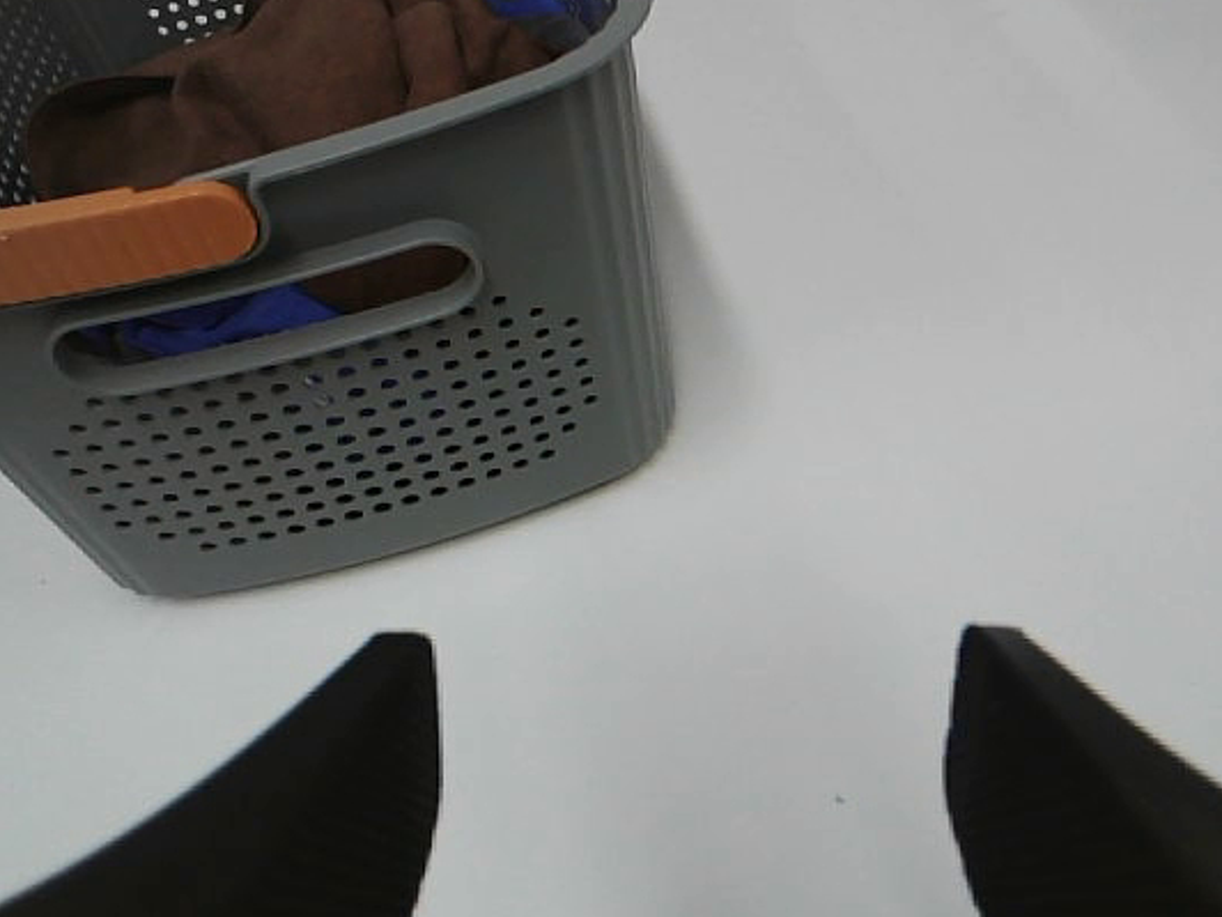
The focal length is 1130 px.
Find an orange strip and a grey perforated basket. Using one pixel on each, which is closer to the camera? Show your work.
Orange strip: at (95, 247), depth ~ 28.7 cm
Grey perforated basket: at (419, 403), depth ~ 37.4 cm
Compare the depths: 28.7 < 37.4
Closer: orange strip
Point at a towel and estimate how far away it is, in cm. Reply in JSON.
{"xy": [304, 47], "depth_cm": 42.1}
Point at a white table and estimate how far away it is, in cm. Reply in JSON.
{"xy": [1041, 302], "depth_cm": 49.5}
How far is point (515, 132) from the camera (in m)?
0.307
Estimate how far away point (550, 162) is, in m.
0.319
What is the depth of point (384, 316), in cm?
34.1
